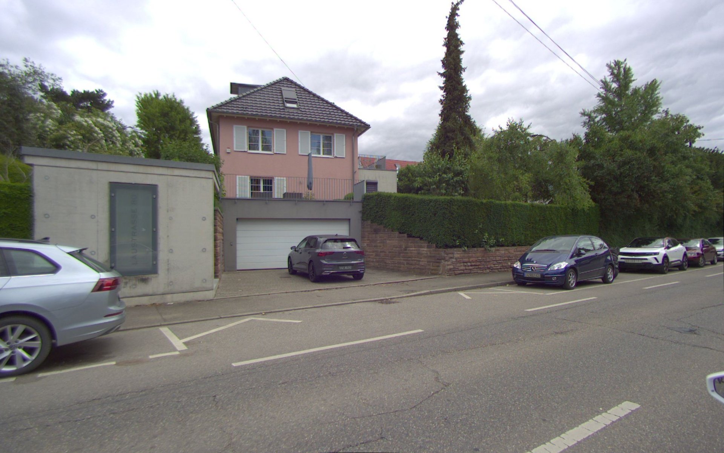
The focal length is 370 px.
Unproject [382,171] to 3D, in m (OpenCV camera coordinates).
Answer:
(1.17, -3.68, 24.79)

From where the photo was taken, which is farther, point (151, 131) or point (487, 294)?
point (151, 131)

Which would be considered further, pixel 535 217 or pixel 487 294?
pixel 535 217

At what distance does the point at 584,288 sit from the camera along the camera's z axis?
10.2 m

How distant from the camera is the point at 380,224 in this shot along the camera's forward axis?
1603 centimetres

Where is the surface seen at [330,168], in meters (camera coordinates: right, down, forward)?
(-2.16, -3.69, 23.38)

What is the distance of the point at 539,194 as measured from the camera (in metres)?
22.4

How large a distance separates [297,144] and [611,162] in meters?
17.1

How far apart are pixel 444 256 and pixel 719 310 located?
7.27 m

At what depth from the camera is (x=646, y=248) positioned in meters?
15.6

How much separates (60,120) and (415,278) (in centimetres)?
2040

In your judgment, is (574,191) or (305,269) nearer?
(305,269)

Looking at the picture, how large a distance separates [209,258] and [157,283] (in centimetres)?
115

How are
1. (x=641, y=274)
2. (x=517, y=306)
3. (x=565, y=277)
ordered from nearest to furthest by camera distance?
(x=517, y=306), (x=565, y=277), (x=641, y=274)

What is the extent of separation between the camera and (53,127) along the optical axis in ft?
64.9

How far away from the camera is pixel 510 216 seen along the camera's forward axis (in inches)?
609

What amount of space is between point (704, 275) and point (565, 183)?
6.65 meters

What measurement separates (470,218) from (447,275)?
2.66m

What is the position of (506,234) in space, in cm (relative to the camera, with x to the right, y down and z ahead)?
(590, 21, 1540)

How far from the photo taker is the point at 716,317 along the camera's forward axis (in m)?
6.55

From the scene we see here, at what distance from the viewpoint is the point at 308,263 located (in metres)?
12.1

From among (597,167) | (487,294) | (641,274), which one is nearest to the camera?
(487,294)

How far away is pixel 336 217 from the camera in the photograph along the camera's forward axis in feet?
56.2
